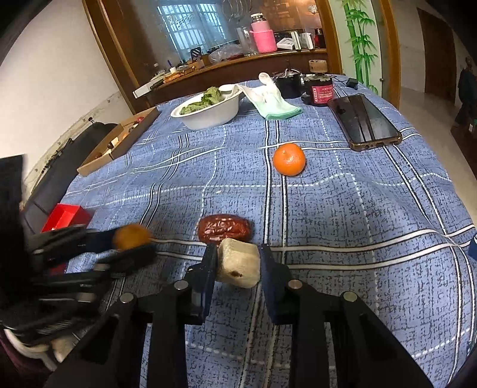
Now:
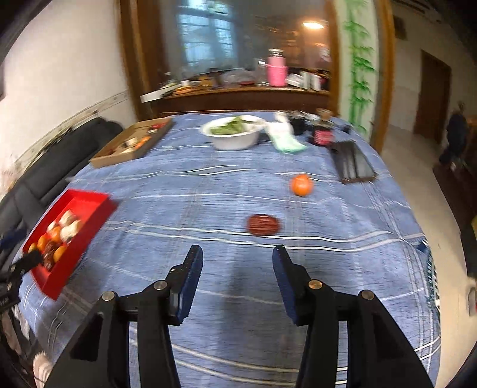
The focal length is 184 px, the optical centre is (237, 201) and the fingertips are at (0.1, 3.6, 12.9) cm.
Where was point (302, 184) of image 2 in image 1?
[290, 158]
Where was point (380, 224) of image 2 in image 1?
[416, 215]
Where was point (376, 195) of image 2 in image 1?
[406, 164]
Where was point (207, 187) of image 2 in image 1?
[171, 180]
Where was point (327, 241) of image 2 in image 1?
[330, 253]
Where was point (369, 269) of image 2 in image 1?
[398, 302]
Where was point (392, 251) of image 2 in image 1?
[436, 267]
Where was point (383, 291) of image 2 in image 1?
[412, 342]
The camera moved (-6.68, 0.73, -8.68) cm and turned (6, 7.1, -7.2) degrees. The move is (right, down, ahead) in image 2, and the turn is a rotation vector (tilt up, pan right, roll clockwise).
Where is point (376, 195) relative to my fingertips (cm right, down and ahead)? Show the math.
In image 1: (406, 164)
Lens distortion: too large to triangulate
Depth ≈ 24.5 cm
Right of the camera ≈ 23.5 cm
Down from the camera ≈ -1.0 cm
Offset = (right, down, depth) − fingertips = (23.5, -1.0, 24.5) − (0.1, 3.6, 12.9) = (23.4, -4.6, 11.6) cm
Is that point where the fingertips would close? no
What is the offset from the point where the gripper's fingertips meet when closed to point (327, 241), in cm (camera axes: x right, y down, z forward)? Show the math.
In image 1: (330, 253)
Lens distortion: significant, but it mostly cancels in the depth
Without the rotation = (330, 253) rotated by (-6, -7.1, 7.2) degrees = (298, 281)
Disparity in y = 281 − 241 = 40 px
Pixels from centre = 281 − 201 = 80 px
Depth = (focal length × move down − pixels from centre × move ahead) / disparity = (184 × 0.73 − 80 × (-8.68)) / 40 = (134.32 − (-694.4)) / 40 = 828.72 / 40 = 20.7 cm
Right of the camera ≈ 11.2 cm
Down from the camera ≈ 5.1 cm
Offset = (right, down, depth) − fingertips = (11.2, 5.1, 20.7) − (0.1, 3.6, 12.9) = (11.1, 1.5, 7.8) cm
Is that point where the fingertips would close? no
